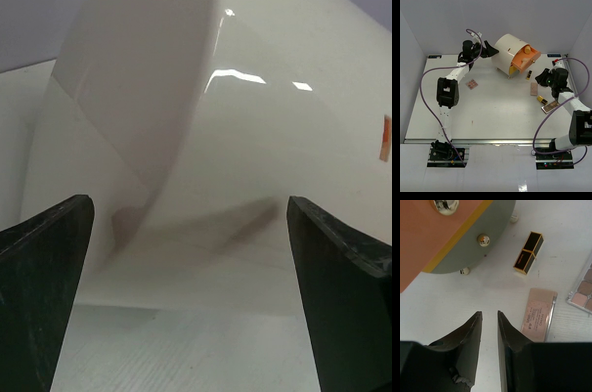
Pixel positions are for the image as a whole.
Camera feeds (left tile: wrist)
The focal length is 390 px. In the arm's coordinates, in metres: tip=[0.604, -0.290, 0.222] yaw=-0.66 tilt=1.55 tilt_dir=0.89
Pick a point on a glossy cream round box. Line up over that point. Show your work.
Glossy cream round box: pixel (268, 118)
Where the gripper would land: (188, 204)
Offset right in the image: about 0.007 m
Offset up in the image: about 0.021 m
Image right, in the arm's axes = (cos(yaw), sin(yaw)) = (cos(-0.66), sin(-0.66)) = (0.790, -0.613)
Image up, in the arm's axes = (-sin(yaw), cos(yaw)) = (0.613, 0.790)
Move = offset right * image right + offset up * image up = 0.007 * (0.790, -0.613) + 0.021 * (0.613, 0.790) = (0.018, 0.012) m
New position = tip + move = (0.604, -0.290) + (0.018, 0.012) = (0.622, -0.278) m
Distance to move = sqrt(0.018^2 + 0.012^2) = 0.022 m
Lined up to begin with (within 0.02 m)? 0.022 >= 0.02, so no
